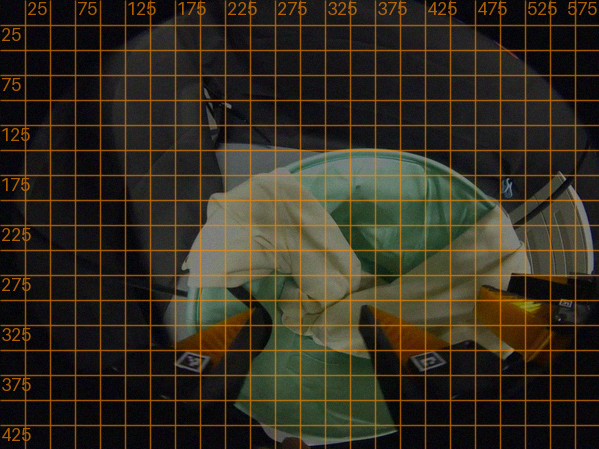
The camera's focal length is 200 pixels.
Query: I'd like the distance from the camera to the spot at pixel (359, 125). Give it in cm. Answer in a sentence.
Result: The estimated depth of the spot at pixel (359, 125) from the camera is 67.5 centimeters.
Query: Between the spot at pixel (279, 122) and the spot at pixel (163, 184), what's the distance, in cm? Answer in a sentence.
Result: The vector from the spot at pixel (279, 122) to the spot at pixel (163, 184) has a length of 52.3 centimeters.
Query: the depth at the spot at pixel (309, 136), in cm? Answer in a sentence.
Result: Looking through the camera, the spot at pixel (309, 136) is about 77.6 centimeters away.
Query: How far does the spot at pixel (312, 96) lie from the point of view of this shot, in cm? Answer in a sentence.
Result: The spot at pixel (312, 96) appears at a camera distance of 58.6 centimeters.
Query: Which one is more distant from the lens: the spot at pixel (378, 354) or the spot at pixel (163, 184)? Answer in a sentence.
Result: Of the spot at pixel (378, 354) and the spot at pixel (163, 184), the one farther from the camera is the spot at pixel (163, 184).
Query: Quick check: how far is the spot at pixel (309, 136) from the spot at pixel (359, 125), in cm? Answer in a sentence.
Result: The spot at pixel (309, 136) and the spot at pixel (359, 125) sit about 22.2 centimeters from each other.
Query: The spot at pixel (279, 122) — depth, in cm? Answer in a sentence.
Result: The spot at pixel (279, 122) appears at a camera distance of 72.0 centimeters.
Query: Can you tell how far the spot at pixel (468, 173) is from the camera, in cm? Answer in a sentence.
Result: The camera sees the spot at pixel (468, 173) at a depth of 69.4 centimeters.
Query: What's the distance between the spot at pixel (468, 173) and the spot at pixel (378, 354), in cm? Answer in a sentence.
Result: The spot at pixel (468, 173) and the spot at pixel (378, 354) are 106.5 centimeters apart.
